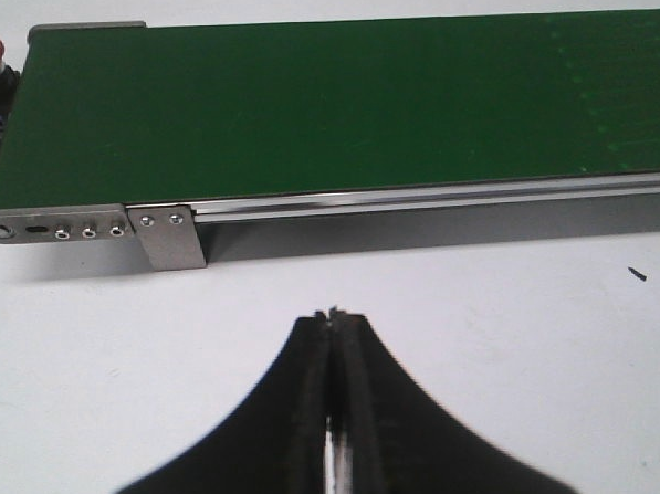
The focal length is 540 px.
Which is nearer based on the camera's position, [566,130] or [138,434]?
[138,434]

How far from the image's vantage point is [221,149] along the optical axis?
1.042ft

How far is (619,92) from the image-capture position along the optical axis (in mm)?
351

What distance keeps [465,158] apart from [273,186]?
0.376 feet

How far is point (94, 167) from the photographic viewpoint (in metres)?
0.307

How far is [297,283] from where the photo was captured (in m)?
0.354

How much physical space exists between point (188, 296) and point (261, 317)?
49 millimetres

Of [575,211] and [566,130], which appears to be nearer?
[566,130]

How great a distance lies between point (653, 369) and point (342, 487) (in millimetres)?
311

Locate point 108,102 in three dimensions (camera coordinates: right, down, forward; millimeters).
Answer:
(-137, -90, 334)

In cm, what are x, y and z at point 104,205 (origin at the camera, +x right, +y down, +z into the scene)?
(-12.2, -2.3, 29.3)

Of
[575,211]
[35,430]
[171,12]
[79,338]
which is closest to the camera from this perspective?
[35,430]

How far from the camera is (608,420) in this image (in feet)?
1.040

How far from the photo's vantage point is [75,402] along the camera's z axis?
30.8cm

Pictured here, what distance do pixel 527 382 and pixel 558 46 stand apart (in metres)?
0.227

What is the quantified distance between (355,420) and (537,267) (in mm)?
318

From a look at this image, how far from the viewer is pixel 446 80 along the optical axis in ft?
1.163

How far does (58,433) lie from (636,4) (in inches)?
23.23

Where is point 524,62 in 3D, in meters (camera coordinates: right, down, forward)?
(0.131, -0.125, 0.364)

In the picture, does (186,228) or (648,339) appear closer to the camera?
(186,228)

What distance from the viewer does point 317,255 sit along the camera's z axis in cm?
36.5

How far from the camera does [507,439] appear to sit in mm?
310

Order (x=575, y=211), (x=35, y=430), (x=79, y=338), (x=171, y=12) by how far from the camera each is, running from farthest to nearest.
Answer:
1. (x=171, y=12)
2. (x=575, y=211)
3. (x=79, y=338)
4. (x=35, y=430)
